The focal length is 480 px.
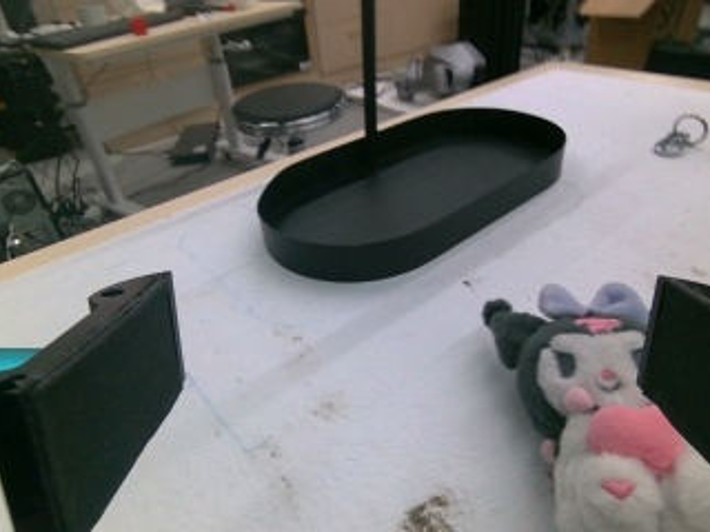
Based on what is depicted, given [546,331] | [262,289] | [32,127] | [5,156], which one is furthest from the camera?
[32,127]

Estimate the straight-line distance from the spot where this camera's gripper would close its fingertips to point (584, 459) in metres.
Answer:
0.098

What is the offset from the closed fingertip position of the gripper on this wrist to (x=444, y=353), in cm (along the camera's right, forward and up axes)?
(3.8, 15.1, -4.1)

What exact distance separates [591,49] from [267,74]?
5.507ft

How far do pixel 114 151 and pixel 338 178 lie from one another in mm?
2383

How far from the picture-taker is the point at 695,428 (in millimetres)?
82

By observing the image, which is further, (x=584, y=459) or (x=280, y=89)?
(x=280, y=89)

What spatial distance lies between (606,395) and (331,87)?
132.1 cm

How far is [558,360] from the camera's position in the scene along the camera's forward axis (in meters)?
0.192

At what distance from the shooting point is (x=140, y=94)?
1.757 m

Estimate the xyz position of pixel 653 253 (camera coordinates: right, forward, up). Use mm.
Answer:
(202, 321, 8)

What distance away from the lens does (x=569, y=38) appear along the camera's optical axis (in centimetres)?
301.9

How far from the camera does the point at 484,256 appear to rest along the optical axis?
33.5cm

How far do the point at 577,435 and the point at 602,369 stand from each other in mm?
29

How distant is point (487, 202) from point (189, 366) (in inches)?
9.04

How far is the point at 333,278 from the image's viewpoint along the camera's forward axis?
0.323 metres

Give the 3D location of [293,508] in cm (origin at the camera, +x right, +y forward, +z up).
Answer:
(-2.5, 20.0, -10.1)

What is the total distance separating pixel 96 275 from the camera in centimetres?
35.9

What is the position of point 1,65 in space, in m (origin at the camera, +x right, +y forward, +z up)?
(-1.573, 2.146, 0.893)

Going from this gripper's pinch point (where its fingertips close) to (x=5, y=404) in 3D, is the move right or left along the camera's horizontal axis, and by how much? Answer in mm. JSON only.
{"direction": "left", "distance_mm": 50}

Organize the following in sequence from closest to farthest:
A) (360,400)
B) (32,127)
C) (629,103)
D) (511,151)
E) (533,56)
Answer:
(360,400)
(511,151)
(629,103)
(32,127)
(533,56)

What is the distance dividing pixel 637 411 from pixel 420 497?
0.092m

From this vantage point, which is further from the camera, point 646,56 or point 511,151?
point 646,56

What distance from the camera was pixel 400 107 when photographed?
2515mm

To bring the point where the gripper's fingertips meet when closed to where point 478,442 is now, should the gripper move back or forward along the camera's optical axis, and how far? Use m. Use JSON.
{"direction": "forward", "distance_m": 0.105}

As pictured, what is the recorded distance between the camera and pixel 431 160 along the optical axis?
1.543ft

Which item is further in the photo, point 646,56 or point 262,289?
point 646,56
